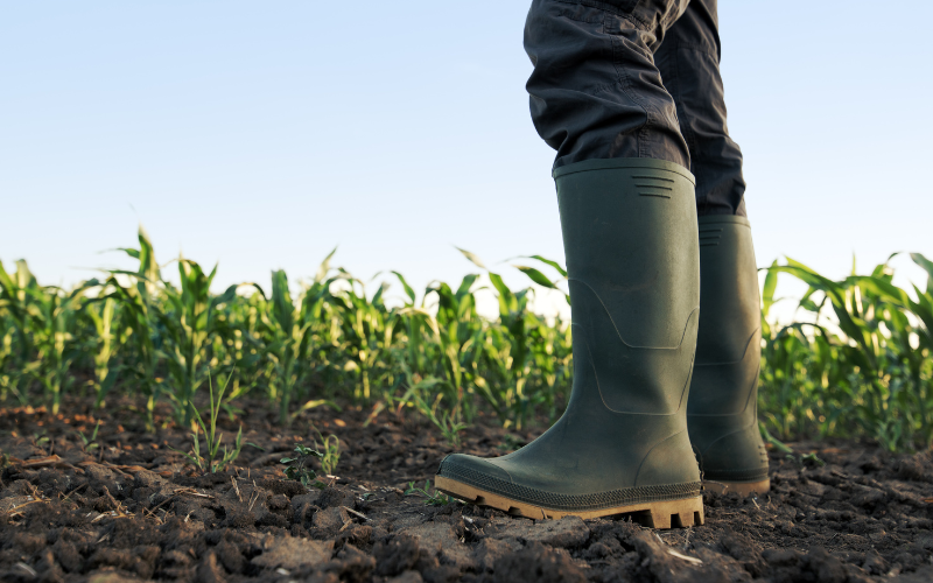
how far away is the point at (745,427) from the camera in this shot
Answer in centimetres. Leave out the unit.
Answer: 103.2
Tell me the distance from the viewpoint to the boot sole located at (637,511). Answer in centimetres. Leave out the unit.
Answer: 79.9
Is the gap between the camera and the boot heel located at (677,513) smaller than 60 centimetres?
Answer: no
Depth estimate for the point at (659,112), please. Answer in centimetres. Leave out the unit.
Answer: 79.3
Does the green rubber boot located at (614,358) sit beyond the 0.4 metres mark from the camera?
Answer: yes
